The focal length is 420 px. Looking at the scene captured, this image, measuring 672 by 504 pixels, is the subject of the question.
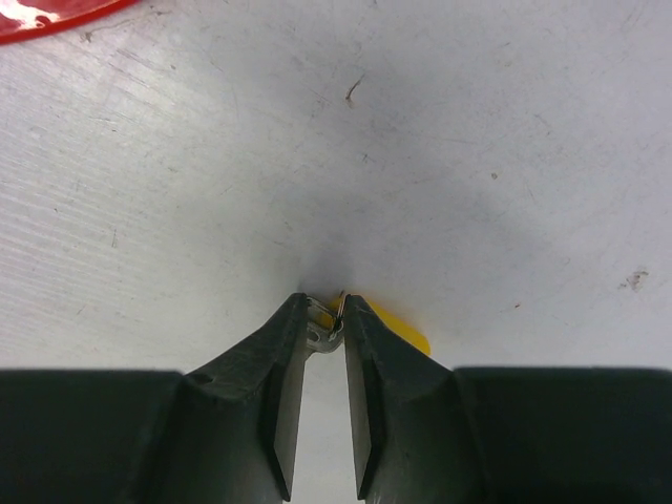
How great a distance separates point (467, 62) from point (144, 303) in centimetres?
12.8

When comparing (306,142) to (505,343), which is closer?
(306,142)

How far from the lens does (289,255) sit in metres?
0.141

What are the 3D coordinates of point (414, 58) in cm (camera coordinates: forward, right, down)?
(10.9, 2.1, -5.1)

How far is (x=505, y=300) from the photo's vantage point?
168 millimetres

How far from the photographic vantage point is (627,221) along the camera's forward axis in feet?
0.500

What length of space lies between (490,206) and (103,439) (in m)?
0.134

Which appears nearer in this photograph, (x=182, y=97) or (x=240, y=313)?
(x=182, y=97)

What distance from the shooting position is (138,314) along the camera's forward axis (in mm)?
146

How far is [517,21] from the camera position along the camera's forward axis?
108 mm

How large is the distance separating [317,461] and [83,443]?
0.701ft

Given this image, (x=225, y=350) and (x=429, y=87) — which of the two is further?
(x=225, y=350)

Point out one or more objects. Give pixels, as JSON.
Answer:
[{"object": "yellow key", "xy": [397, 328]}]

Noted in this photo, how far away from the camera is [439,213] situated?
139mm

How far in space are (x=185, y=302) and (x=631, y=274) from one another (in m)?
0.178

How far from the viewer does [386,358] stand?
0.085 m

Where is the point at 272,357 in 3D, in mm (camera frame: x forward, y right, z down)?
(86, -13, 22)

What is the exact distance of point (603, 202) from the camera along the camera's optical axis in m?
0.146
